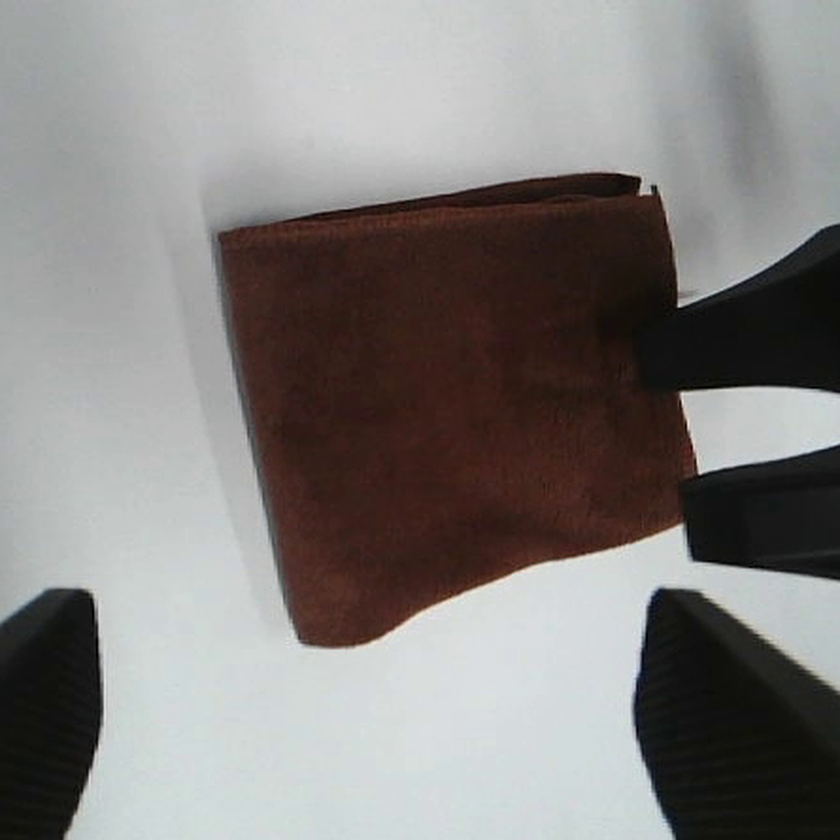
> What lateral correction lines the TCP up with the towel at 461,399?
0.032 meters to the right
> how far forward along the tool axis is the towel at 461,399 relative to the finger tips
0.182 meters
